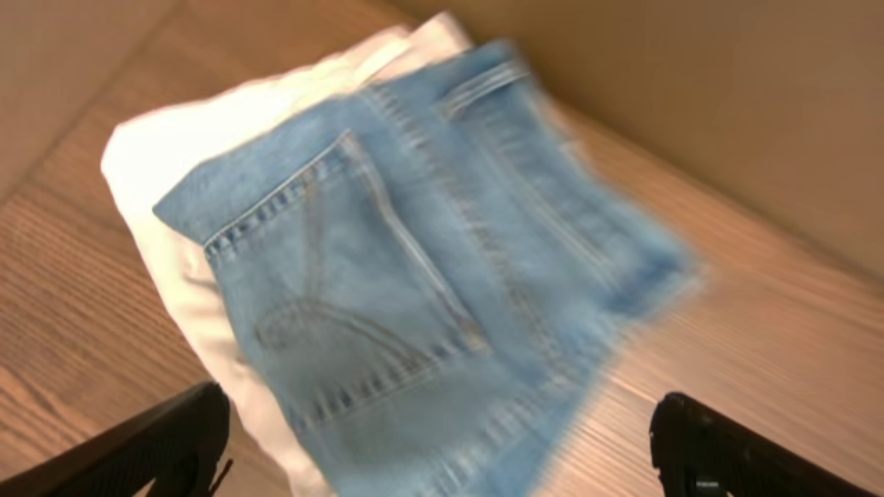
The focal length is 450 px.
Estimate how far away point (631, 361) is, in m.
0.318
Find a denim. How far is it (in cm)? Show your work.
Location: (434, 261)
Edge pixels: (336, 98), (556, 444)
Apparent size = √((556 − 336)² + (444 − 98)²) = 410 px
Physical size ≈ 23.4 cm
Distance = focal length × physical size ÷ apparent size = 450 × 23.4 ÷ 410 = 25.7 cm
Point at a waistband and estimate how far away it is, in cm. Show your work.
Location: (231, 181)
Edge pixels: (166, 222), (511, 44)
Apparent size = √((511 − 166)² + (222 − 44)²) = 388 px
Physical size ≈ 22.6 cm
Distance = focal length × physical size ÷ apparent size = 450 × 22.6 ÷ 388 = 26.2 cm
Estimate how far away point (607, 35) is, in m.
0.278
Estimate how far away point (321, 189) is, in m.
0.254
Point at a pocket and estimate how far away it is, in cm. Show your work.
Location: (351, 318)
Edge pixels: (268, 195), (394, 391)
Apparent size = √((394 − 268)² + (391 − 195)²) = 233 px
Physical size ≈ 12.9 cm
Distance = focal length × physical size ÷ apparent size = 450 × 12.9 ÷ 233 = 24.9 cm
